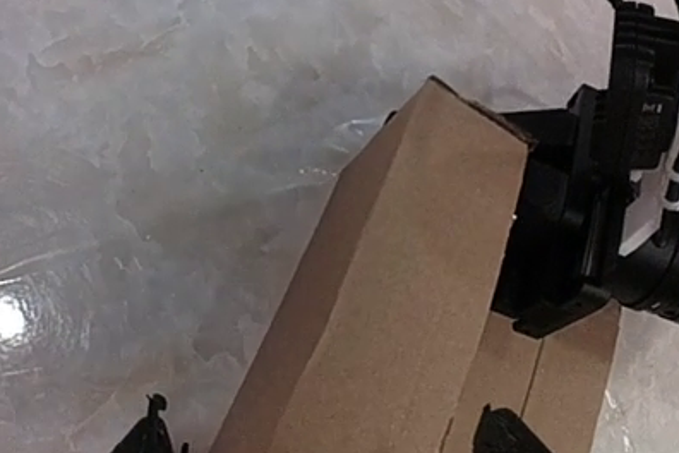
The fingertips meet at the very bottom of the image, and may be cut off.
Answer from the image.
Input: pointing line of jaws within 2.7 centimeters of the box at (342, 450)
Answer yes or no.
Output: no
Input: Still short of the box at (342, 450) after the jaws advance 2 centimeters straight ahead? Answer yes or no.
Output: yes
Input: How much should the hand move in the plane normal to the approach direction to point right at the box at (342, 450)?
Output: right by 0.5 centimeters, down by 5.5 centimeters
